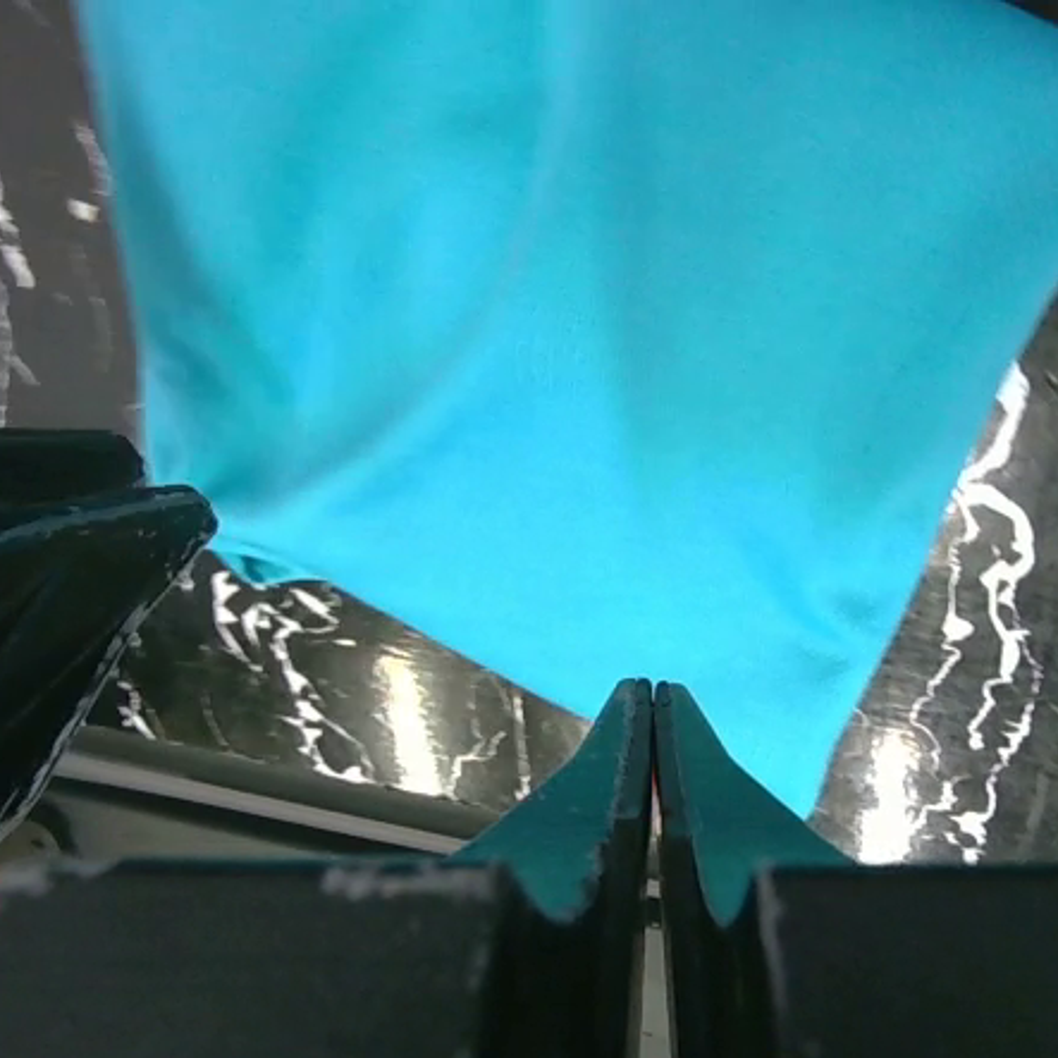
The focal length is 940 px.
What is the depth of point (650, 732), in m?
0.119
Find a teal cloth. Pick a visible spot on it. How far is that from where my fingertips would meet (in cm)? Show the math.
Where the fingertips would meet: pixel (650, 705), depth: about 14.9 cm
Teal cloth: pixel (607, 335), depth: about 20.3 cm
Forward = object depth - fingertip depth = 20.3 - 14.9 = 5.4 cm
Right of the fingertips: about -1.0 cm
Down from the fingertips: about -7.3 cm
Total distance = sqrt(forward^2 + right^2 + down^2) = sqrt(5.4^2 + (-1.0)^2 + (-7.3)^2) = 9.1 cm
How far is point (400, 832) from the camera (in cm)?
35.0
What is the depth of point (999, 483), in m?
0.221
